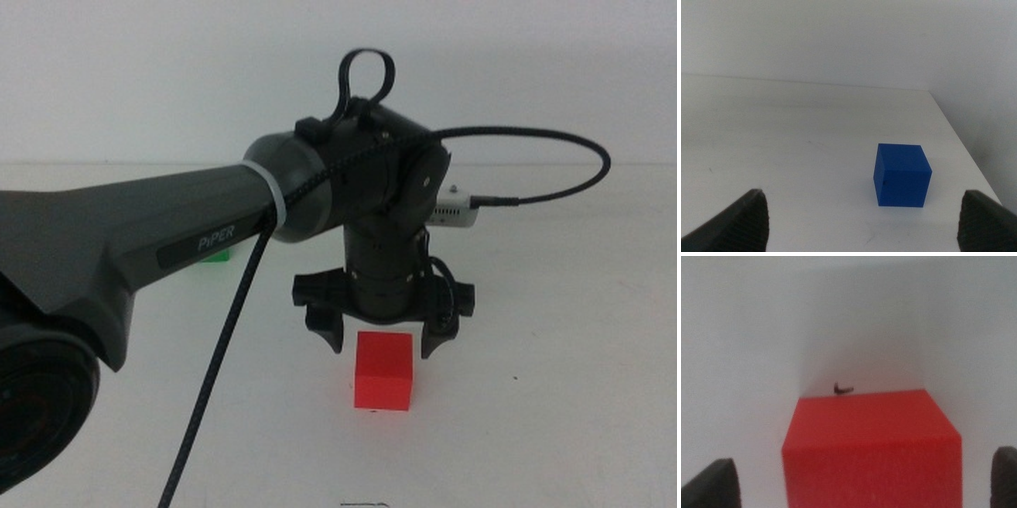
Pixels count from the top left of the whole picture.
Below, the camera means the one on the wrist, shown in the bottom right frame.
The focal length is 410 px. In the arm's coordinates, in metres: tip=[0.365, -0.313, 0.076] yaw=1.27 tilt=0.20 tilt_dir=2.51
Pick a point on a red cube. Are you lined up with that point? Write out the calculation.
Red cube: pixel (872, 465)
Where the gripper would land: (874, 479)
Error right in the image ≈ -0.001 m
Error up in the image ≈ 0.007 m
Image right, in the arm's axes = (cos(yaw), sin(yaw)) = (cos(1.27), sin(1.27)) = (0.296, 0.955)
Image up, in the arm's axes = (-sin(yaw), cos(yaw)) = (-0.955, 0.296)
Move = error right · image right + error up · image up = -0.001 · (0.296, 0.955) + 0.007 · (-0.955, 0.296) = (-0.007, 0.001) m
Goal = tip + move = (0.365, -0.313) + (-0.007, 0.001) = (0.358, -0.312) m
Distance to move = √((-0.007)² + 0.001²) = 0.007 m
Lined up (within 0.02 m)? 0.007 < 0.02, so yes
